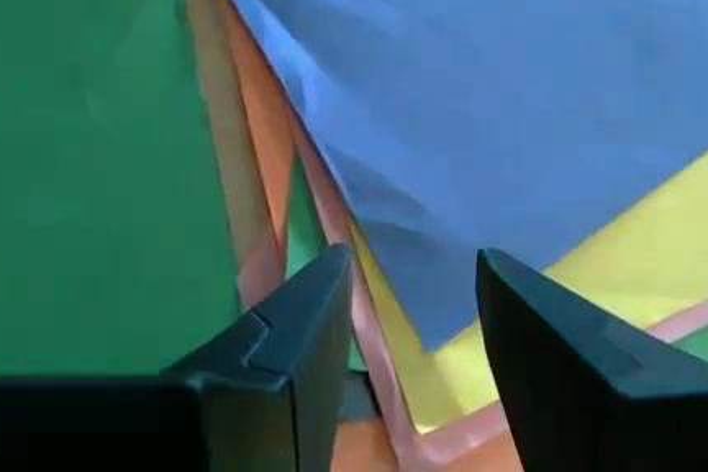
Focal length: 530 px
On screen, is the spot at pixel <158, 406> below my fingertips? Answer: yes
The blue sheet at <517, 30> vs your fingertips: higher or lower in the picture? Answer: higher
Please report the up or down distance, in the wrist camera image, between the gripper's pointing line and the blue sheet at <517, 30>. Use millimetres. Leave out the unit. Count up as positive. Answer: 32
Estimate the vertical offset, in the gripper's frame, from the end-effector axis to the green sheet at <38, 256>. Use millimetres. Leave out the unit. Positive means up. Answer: -29
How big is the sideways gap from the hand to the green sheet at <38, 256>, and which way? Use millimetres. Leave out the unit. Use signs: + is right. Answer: -120
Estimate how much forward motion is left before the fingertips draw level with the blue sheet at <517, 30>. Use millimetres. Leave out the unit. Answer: 177
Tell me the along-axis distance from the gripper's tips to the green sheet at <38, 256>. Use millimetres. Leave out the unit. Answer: 58
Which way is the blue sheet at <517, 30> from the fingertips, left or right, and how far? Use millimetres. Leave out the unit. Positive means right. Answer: 62
